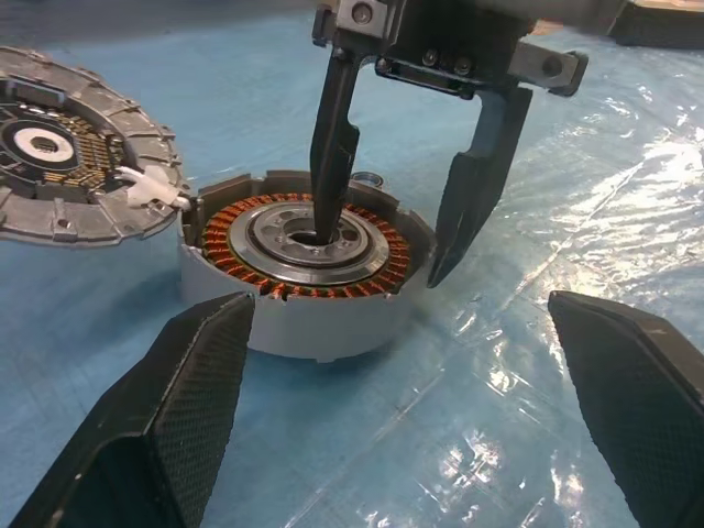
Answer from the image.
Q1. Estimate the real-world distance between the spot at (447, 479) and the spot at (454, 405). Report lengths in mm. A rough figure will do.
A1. About 27 mm, straight-line.

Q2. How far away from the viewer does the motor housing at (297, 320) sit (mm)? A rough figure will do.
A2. Roughly 136 mm from the viewpoint.

